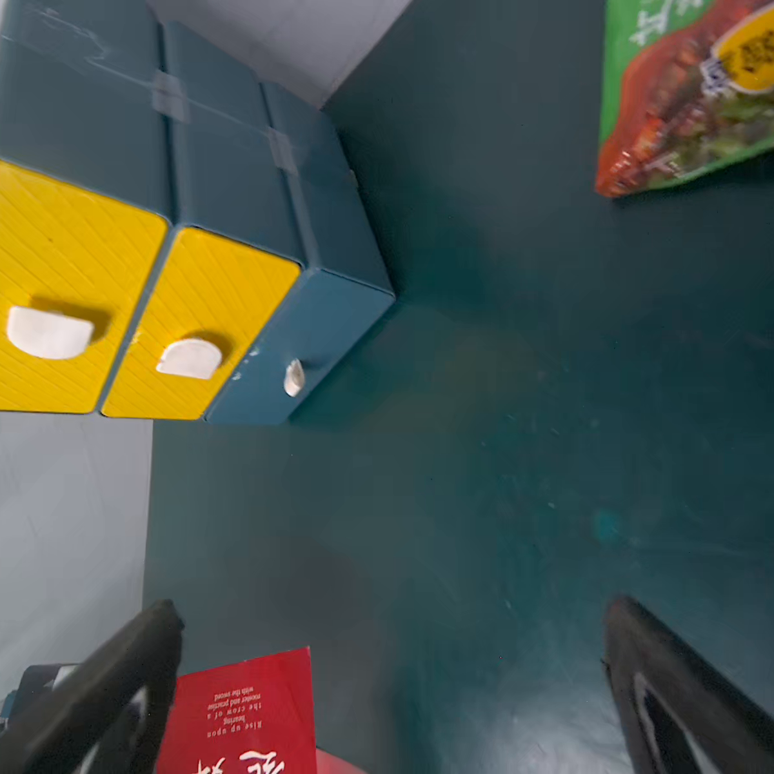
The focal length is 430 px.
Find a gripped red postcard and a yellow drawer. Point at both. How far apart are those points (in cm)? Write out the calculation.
Gripped red postcard: pixel (241, 727), depth ~ 24.2 cm
Yellow drawer: pixel (220, 291), depth ~ 24.9 cm
Offset in the image plane ~ 22.9 cm
Depth offset = 24.9 - 24.2 = 0.7 cm
Total distance = sqrt(offset in the image plane**2 + depth offset**2) = sqrt(22.9**2 + 0.7**2) = 22.9 cm
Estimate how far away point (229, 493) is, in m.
0.483
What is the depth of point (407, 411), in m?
0.295
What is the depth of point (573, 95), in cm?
23.2
